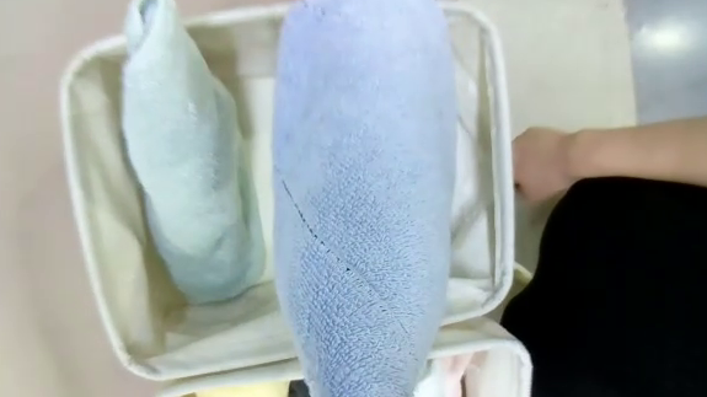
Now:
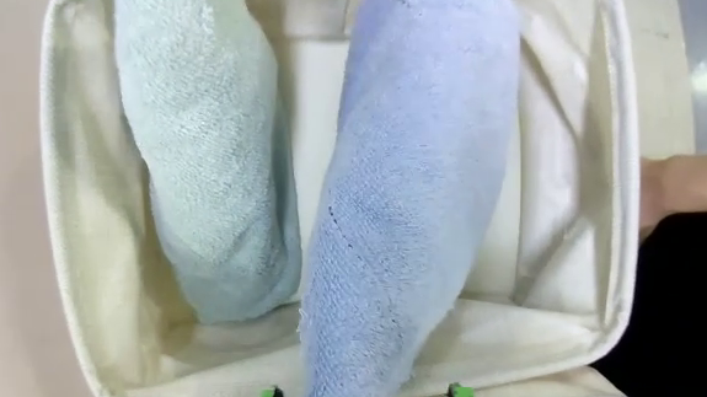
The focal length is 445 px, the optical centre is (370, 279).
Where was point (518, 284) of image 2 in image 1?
hidden
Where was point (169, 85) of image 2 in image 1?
[168, 152]
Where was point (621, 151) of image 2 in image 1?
[500, 155]
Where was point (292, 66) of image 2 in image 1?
[245, 98]
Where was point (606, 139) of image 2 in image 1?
[491, 145]
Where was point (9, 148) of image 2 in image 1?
[12, 176]
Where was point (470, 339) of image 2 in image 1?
hidden
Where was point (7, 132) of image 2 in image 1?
[10, 162]
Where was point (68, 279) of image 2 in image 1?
[101, 284]
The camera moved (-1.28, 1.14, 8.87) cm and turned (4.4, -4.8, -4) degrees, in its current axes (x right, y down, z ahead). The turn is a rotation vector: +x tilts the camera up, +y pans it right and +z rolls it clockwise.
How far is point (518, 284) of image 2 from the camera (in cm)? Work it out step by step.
Match in image 1: hidden, so can't triangulate
Depth by eye ≈ 31.1 cm
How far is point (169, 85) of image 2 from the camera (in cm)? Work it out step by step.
Match in image 1: (168, 152)
Lens distortion: too large to triangulate
Depth by eye ≈ 13.4 cm
